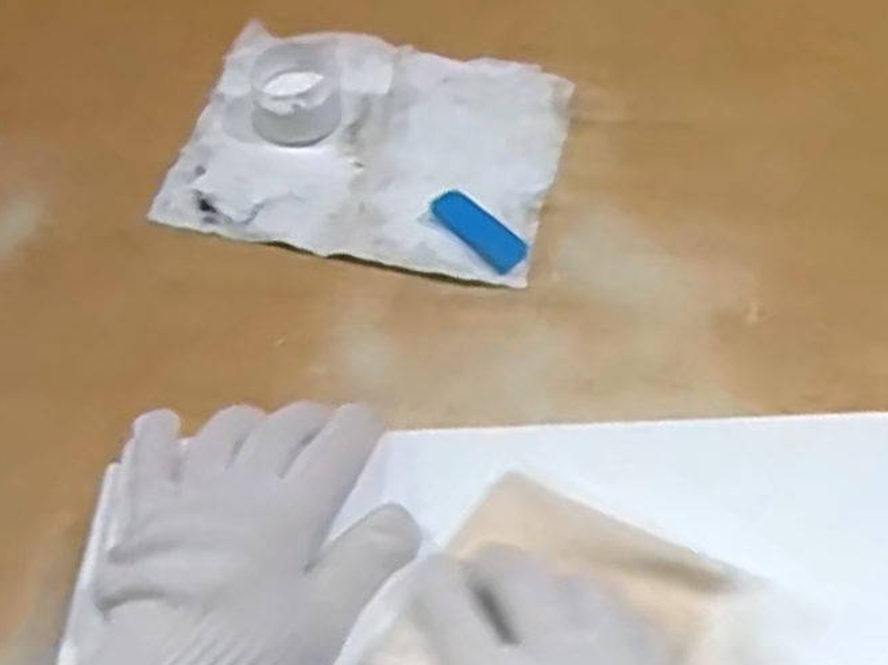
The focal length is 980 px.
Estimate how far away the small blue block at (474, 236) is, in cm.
64.9
